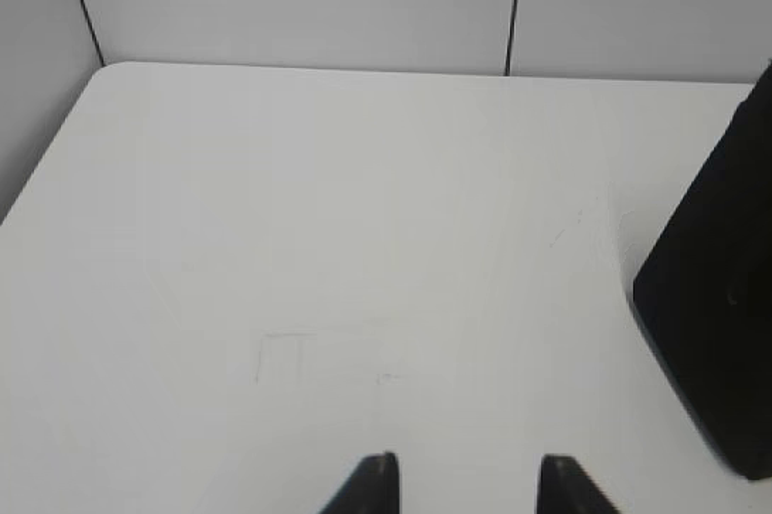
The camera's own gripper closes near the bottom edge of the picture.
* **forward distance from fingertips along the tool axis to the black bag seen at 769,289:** 0.257 m.
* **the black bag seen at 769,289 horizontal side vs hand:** Right.
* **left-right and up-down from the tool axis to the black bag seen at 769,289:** 0.166 m to the right, 0.049 m down.
